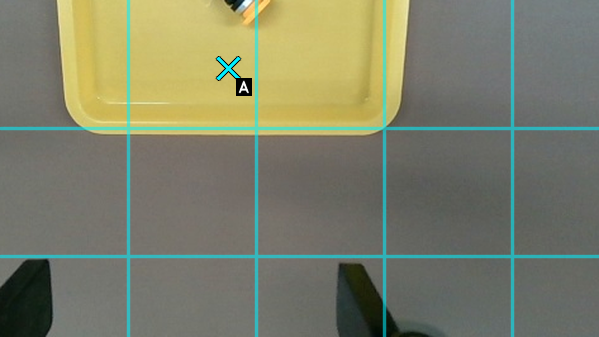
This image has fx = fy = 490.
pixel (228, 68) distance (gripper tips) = 0.354 m
